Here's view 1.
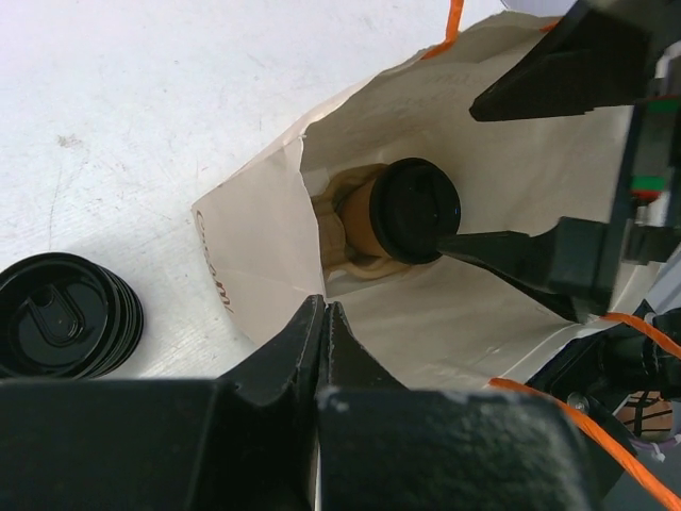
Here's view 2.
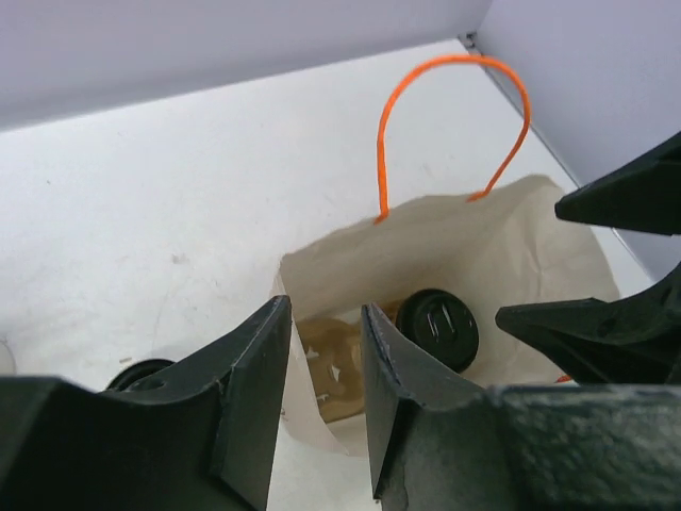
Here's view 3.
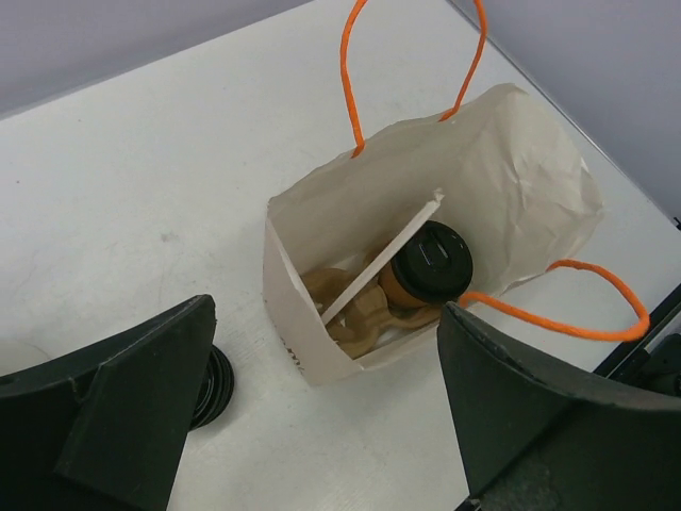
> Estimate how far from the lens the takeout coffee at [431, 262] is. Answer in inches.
In camera coordinates, the takeout coffee at [431, 262] has a depth of 16 inches.
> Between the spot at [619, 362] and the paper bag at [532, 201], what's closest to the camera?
Between the spot at [619, 362] and the paper bag at [532, 201], the one closer to the camera is the paper bag at [532, 201].
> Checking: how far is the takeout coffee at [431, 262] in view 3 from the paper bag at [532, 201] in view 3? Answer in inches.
The Euclidean distance from the takeout coffee at [431, 262] in view 3 to the paper bag at [532, 201] in view 3 measures 5 inches.
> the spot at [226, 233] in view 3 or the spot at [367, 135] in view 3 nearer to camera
Between the spot at [226, 233] in view 3 and the spot at [367, 135] in view 3, the one more in the foreground is the spot at [226, 233] in view 3.
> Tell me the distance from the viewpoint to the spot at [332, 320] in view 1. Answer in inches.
The estimated depth of the spot at [332, 320] in view 1 from the camera is 5 inches.
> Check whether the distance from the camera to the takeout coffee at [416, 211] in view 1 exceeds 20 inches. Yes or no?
no
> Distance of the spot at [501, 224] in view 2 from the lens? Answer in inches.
The distance between the lens and the spot at [501, 224] in view 2 is 14 inches.
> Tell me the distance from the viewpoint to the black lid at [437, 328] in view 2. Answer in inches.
Measured from the camera, the black lid at [437, 328] in view 2 is 16 inches away.
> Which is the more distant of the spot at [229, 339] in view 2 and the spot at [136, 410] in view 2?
Of the spot at [229, 339] in view 2 and the spot at [136, 410] in view 2, the more remote from the camera is the spot at [229, 339] in view 2.
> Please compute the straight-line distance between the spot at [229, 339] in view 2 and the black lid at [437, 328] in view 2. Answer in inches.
A straight line from the spot at [229, 339] in view 2 to the black lid at [437, 328] in view 2 would be 13 inches long.
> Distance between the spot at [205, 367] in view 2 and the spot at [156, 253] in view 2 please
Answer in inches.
Going straight from the spot at [205, 367] in view 2 to the spot at [156, 253] in view 2 covers 18 inches.
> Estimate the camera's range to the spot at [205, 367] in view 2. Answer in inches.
The spot at [205, 367] in view 2 appears at a camera distance of 3 inches.
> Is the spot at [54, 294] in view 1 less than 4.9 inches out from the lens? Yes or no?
no
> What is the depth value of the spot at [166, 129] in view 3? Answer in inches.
The camera's distance to the spot at [166, 129] in view 3 comes out to 22 inches.
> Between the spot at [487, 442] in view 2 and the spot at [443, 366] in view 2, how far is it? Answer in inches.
The distance of the spot at [443, 366] in view 2 from the spot at [487, 442] in view 2 is about 2 inches.
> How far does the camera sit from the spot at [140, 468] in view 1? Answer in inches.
In camera coordinates, the spot at [140, 468] in view 1 has a depth of 1 inch.
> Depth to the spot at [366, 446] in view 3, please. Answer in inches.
The scene depth at the spot at [366, 446] in view 3 is 18 inches.
